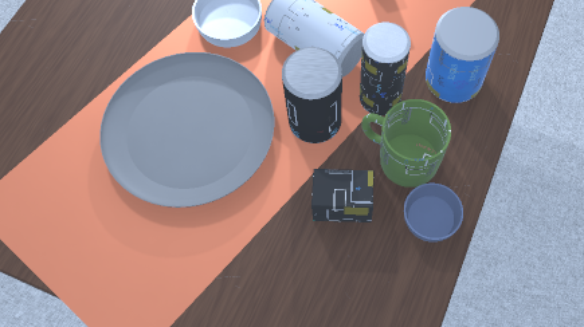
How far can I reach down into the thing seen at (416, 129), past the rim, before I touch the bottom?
~0.083 meters
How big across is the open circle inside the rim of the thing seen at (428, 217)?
~0.064 meters
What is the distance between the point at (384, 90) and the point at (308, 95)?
~0.107 meters
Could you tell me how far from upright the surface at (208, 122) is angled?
~90°
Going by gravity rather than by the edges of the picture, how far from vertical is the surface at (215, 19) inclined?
~90°
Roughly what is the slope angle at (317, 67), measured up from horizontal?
~0°
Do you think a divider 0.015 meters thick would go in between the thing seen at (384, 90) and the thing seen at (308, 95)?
yes
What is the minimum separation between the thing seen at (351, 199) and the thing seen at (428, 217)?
~0.036 meters
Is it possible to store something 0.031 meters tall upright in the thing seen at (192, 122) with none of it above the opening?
no
